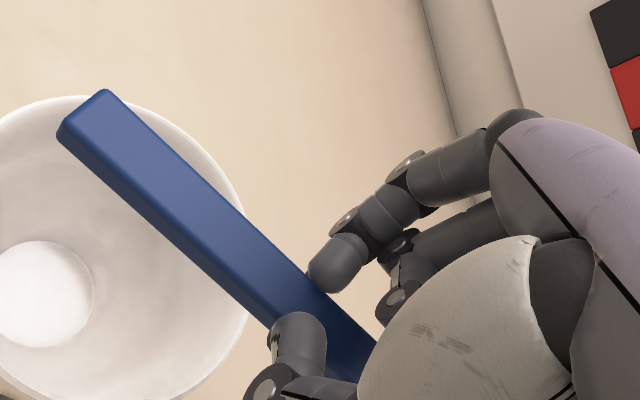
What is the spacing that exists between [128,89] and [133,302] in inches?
4.63

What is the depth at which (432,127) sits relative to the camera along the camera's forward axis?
0.51 m

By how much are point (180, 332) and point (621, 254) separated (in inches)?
7.31

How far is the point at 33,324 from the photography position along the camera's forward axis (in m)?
0.23

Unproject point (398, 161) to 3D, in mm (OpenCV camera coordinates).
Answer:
(61, -30, 457)

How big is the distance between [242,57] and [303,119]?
0.187 ft

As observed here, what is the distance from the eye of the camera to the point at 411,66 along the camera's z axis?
52.0 cm

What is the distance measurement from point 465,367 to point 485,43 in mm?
487

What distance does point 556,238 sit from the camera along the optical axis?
86 mm

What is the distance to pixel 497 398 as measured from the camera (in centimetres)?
7.7

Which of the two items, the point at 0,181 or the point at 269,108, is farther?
the point at 269,108

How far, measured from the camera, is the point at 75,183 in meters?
0.24

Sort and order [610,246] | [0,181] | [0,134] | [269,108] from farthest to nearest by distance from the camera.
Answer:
[269,108] → [0,181] → [0,134] → [610,246]

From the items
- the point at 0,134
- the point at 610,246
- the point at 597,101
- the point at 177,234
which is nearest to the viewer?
the point at 610,246

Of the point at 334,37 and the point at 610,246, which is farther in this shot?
the point at 334,37

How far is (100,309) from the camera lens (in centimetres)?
24.8

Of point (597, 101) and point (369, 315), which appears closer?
point (369, 315)

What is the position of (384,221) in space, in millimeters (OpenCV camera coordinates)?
(17, 6, 152)

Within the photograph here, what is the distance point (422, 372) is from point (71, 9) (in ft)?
0.93

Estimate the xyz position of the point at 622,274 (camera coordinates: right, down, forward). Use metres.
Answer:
(0.036, 0.009, 0.069)

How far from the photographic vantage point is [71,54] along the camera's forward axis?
0.946ft

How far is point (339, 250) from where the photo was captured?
149 mm

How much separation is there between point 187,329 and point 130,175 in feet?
0.36
